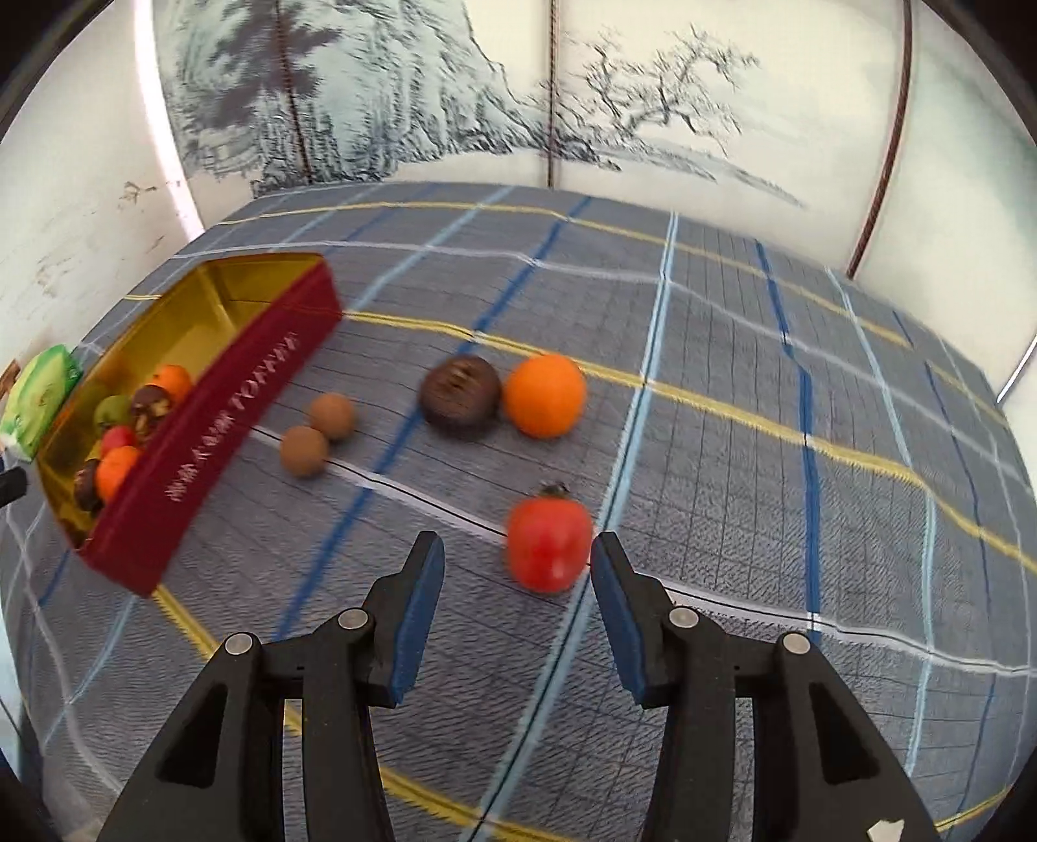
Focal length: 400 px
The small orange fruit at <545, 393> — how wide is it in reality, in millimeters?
about 38mm
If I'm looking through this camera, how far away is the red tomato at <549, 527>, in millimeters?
about 131mm
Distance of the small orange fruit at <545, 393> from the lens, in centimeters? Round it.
about 17cm
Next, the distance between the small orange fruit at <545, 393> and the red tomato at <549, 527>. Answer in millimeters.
about 62mm
